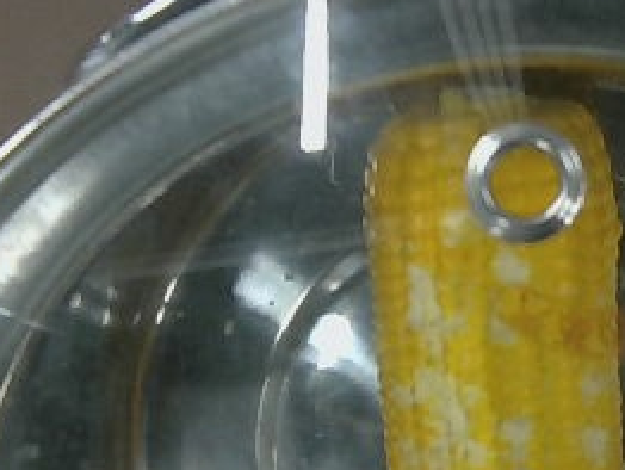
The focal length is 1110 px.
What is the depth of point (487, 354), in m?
0.208
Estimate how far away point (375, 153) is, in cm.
22.0
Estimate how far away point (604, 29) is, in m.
0.166
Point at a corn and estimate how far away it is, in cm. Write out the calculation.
Pixel: (497, 332)
Edges: (380, 369), (615, 351)
Size in pixels = sqrt((615 - 380)^2 + (369 - 351)^2) = 236 px
Actual size ≈ 4.7 cm
Depth = focal length * actual size / size in pixels = 1110 * 4.7 / 236 = 22.1 cm
